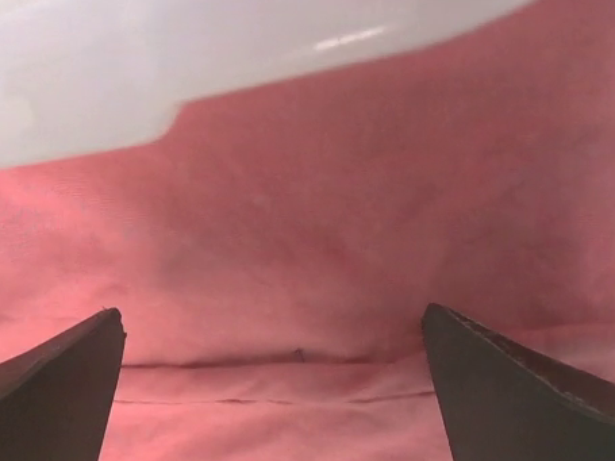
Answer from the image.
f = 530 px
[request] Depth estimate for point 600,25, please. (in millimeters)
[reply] Estimated at 133 mm.
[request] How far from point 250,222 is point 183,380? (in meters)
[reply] approx 0.077 m
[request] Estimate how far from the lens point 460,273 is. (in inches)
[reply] 6.4 in or so.
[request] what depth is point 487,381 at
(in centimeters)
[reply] Its depth is about 10.8 cm.
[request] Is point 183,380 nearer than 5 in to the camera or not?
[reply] No.
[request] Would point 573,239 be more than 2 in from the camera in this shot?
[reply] Yes.
